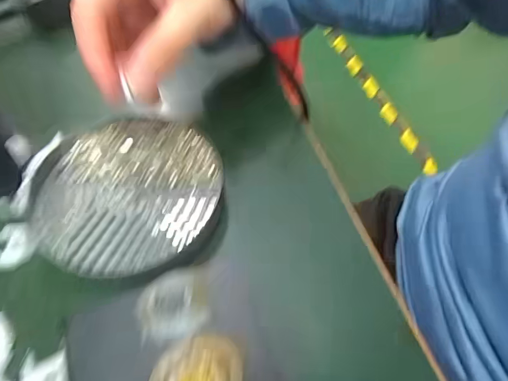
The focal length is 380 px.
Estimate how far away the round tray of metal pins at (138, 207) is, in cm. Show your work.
Opposite edges: (32, 190), (223, 190)
True size ~ 11.9 cm
Size in pixels = 223 - 32 = 191 px
Depth = focal length * true size / size in pixels = 380 * 11.9 / 191 = 23.7 cm
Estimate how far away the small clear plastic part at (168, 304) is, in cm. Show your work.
Opposite edges: (135, 309), (210, 309)
True size ~ 3.8 cm
Size in pixels = 210 - 135 = 75 px
Depth = focal length * true size / size in pixels = 380 * 3.8 / 75 = 19.3 cm
